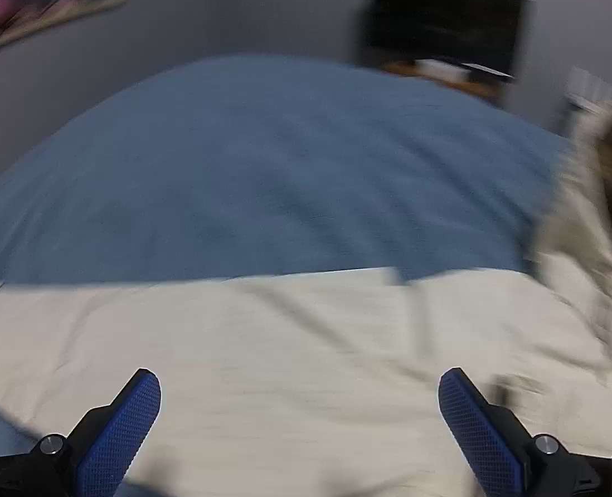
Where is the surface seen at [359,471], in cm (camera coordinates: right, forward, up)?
(3.2, 17.0, -13.1)

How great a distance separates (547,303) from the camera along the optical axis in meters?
0.289

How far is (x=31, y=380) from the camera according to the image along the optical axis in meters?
0.192

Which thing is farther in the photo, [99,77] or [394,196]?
[99,77]

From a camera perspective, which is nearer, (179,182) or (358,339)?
(358,339)

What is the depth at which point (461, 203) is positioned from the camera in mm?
430

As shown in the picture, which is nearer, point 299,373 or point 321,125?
point 299,373

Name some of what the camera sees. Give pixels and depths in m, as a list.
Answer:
- blue blanket (245,164): 0.458 m
- dark box (446,30): 1.172 m

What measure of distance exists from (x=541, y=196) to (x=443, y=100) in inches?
15.02

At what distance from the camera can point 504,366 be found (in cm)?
24.7

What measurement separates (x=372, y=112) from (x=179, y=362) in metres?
0.569

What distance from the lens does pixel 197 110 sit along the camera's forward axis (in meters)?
0.599

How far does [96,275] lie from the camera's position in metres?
0.316

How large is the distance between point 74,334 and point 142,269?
10.7 centimetres

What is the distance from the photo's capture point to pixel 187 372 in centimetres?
21.8

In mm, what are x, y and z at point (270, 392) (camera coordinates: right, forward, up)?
(-23, 210, -94)

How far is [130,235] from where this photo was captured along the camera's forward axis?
359mm

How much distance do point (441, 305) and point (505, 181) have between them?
1.034 ft
